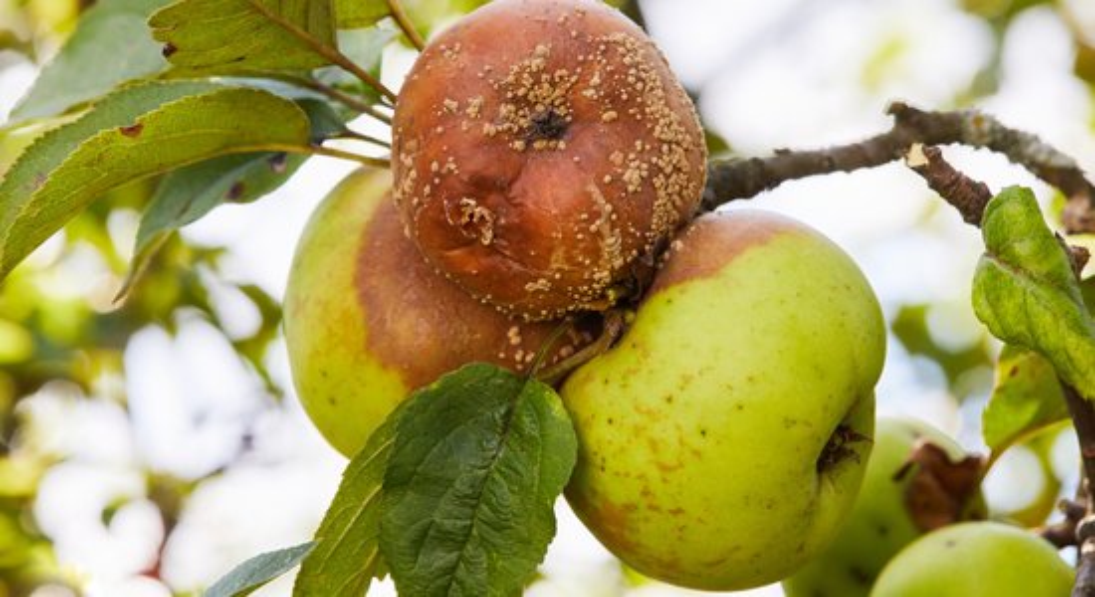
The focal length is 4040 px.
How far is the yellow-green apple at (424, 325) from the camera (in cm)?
87.6
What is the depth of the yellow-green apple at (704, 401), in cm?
84.8
